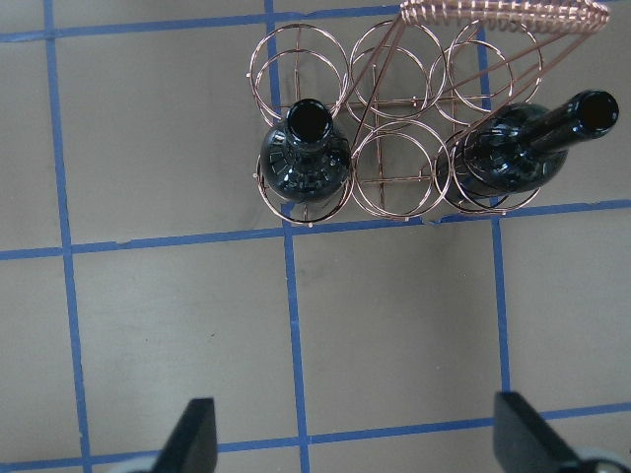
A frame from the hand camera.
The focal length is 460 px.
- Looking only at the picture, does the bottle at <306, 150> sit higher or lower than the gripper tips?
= higher
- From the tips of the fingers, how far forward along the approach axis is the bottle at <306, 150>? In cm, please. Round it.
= 11
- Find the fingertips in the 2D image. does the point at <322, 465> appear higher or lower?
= lower
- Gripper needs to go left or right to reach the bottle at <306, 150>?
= left
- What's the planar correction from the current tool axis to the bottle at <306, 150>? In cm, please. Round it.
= 2 left; 10 up
